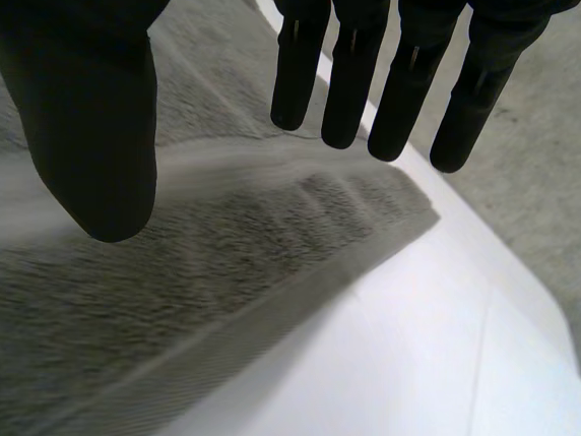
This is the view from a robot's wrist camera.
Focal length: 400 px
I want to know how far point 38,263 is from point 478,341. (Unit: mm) Approximately 265 millimetres.
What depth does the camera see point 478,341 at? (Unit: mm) About 271 millimetres from the camera.
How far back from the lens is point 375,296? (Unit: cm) Roughly 22.3 centimetres.
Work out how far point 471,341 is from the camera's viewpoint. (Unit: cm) Approximately 26.3 centimetres.
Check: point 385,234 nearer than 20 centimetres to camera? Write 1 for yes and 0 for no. 0
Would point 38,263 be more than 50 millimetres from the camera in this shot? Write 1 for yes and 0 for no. 1
